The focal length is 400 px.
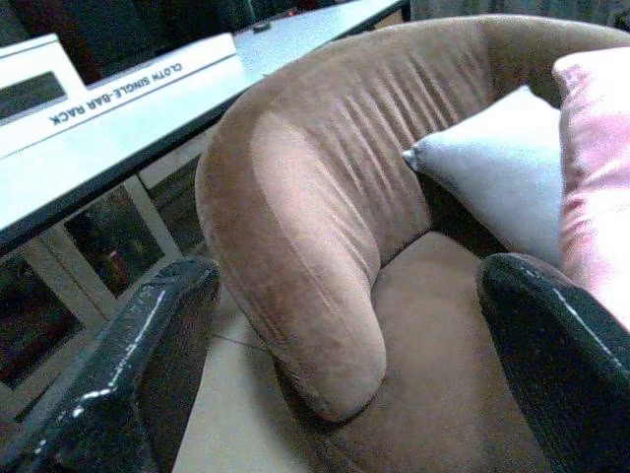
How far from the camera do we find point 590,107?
31.7 cm

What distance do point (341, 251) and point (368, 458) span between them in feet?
0.876

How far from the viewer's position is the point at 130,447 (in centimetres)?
6.1

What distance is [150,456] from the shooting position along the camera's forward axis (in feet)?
0.216

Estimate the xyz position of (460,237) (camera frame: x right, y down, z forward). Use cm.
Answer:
(26.6, 0.0, 74.1)

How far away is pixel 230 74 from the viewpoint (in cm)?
89.2

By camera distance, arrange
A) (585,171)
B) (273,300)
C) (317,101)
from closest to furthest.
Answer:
(585,171), (273,300), (317,101)

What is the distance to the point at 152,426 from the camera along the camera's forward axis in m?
0.065

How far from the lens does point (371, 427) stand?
53.0 cm

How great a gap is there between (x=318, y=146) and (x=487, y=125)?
287 mm

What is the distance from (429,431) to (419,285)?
249 millimetres

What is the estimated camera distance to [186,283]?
8.0 cm

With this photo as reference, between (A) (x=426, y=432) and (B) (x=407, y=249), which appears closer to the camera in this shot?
(A) (x=426, y=432)

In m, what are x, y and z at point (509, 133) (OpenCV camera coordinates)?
(0.307, -0.165, 0.636)

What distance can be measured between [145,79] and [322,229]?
0.722 metres

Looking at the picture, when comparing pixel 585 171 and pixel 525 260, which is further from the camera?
pixel 585 171

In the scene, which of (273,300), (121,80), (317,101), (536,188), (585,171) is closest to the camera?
(585,171)

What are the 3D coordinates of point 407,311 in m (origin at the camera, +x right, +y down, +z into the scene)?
(0.146, 0.118, 0.646)

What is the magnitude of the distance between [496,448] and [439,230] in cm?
41.8

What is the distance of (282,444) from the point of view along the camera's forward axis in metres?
0.964

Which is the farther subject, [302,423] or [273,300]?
[302,423]

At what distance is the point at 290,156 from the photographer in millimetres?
603

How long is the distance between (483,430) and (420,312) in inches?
7.74
